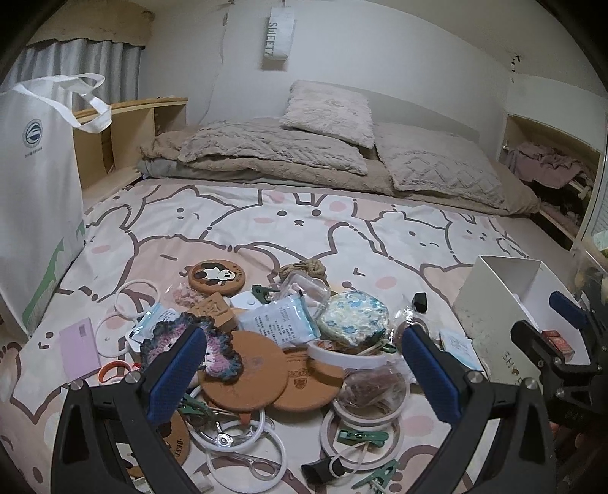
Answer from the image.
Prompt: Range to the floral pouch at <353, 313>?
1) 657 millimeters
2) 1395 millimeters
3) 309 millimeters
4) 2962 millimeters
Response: 3

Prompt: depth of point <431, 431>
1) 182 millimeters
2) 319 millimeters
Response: 1

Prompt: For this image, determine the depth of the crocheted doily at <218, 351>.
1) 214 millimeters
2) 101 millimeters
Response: 1

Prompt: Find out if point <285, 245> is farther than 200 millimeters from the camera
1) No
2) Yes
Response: 2

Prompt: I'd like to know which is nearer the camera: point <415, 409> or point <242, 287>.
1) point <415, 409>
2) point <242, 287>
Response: 1

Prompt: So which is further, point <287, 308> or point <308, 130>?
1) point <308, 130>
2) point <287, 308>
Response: 1

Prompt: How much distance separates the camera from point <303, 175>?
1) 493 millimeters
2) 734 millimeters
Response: 2

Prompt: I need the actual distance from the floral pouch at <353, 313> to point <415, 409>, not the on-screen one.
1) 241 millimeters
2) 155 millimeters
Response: 2

